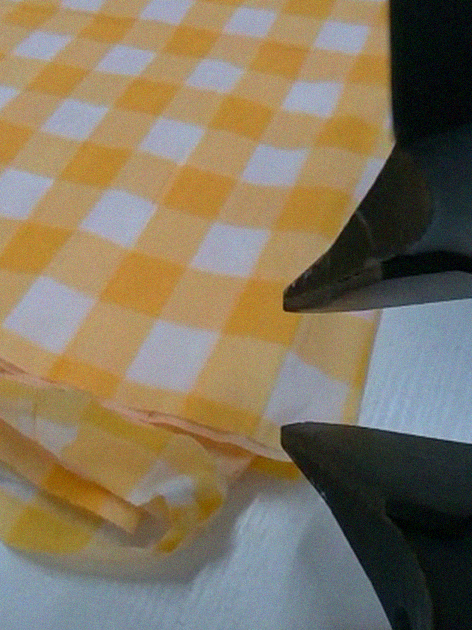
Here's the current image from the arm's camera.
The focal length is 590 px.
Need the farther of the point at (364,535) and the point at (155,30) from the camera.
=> the point at (155,30)
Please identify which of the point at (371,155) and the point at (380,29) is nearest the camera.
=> the point at (371,155)
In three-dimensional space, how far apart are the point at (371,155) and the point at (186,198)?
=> 0.081 m
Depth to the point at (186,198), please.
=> 0.246 m
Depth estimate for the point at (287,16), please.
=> 0.327 m
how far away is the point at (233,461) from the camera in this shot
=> 0.174 m
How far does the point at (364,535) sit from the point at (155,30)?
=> 0.303 m
